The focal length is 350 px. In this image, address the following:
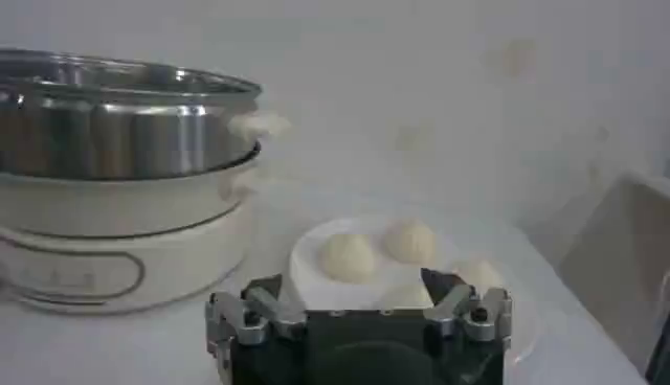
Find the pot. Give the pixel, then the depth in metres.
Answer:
(115, 132), 0.270 metres

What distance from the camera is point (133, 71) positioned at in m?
0.495

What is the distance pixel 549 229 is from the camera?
0.746m

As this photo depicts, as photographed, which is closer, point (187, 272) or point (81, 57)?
point (187, 272)

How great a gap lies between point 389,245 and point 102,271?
1.210 ft

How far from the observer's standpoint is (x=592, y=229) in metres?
0.738

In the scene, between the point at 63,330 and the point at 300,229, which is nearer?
the point at 63,330

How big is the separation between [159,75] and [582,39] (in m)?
0.708

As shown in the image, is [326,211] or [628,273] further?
[628,273]

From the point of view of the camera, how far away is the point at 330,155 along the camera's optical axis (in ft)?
2.412

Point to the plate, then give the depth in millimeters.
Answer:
[314,272], 447 millimeters

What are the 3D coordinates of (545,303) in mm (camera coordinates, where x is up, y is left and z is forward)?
(-143, -283, 470)

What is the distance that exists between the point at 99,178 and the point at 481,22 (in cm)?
63.8

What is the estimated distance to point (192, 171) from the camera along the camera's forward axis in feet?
1.028

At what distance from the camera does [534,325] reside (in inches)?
16.12

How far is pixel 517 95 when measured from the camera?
2.143 ft

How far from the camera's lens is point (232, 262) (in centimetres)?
41.8

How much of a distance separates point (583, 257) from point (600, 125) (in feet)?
0.972

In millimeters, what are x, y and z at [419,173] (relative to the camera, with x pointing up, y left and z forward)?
(55, -168, 729)
